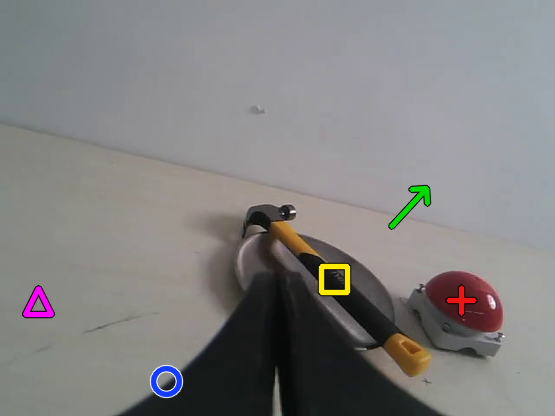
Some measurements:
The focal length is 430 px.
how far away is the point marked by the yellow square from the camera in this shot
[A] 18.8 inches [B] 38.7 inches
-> [A] 18.8 inches
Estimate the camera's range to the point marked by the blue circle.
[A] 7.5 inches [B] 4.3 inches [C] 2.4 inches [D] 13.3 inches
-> [D] 13.3 inches
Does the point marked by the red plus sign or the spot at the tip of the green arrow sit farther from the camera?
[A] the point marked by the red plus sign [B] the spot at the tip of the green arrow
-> [B] the spot at the tip of the green arrow
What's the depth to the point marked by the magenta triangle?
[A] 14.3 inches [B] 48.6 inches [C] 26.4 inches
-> [A] 14.3 inches
